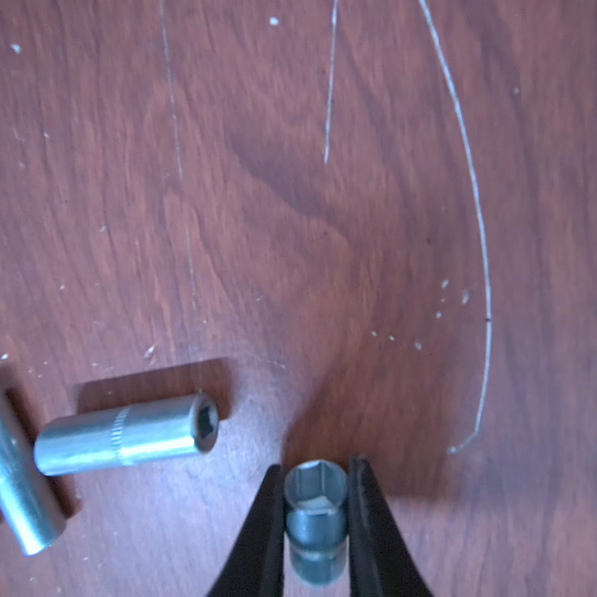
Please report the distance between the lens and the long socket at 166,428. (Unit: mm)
The long socket at 166,428 sits about 85 millimetres away.
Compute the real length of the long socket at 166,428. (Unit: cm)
It measures roughly 5.0 centimetres.
